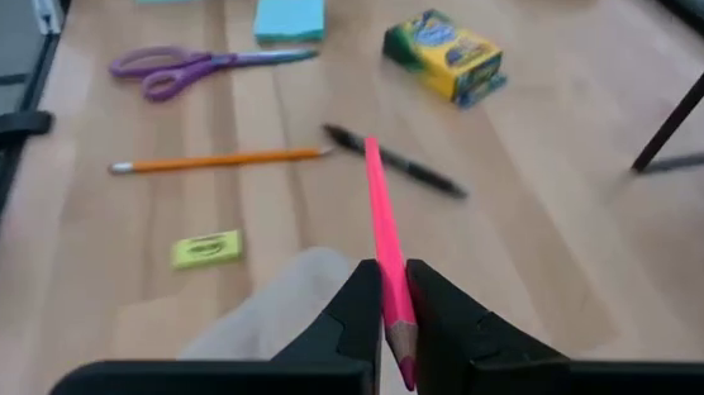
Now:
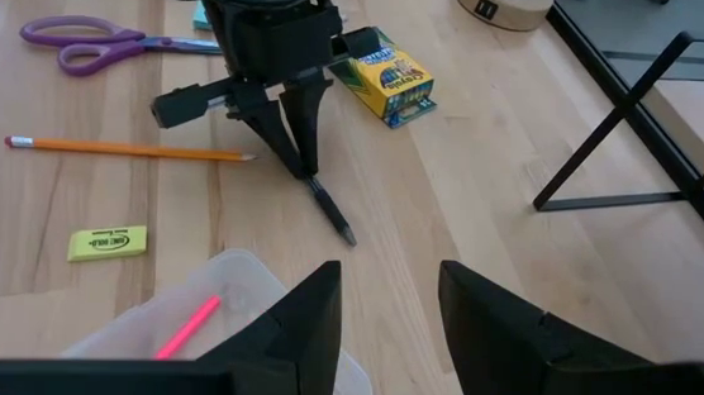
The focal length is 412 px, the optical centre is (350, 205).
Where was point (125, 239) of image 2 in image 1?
[220, 245]
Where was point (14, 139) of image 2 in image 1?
[115, 167]
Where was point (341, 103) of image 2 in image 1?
[407, 91]
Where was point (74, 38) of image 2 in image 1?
[153, 67]
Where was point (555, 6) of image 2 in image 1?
out of view
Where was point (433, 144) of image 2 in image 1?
[510, 119]
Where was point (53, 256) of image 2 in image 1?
[159, 266]
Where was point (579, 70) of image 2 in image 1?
[664, 18]
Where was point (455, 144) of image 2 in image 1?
[534, 116]
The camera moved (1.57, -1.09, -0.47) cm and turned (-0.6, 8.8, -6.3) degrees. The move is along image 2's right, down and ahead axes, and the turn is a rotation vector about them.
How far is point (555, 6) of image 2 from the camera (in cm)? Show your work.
Same point in image 1: out of view, so can't triangulate
Estimated depth ~ 59.8 cm
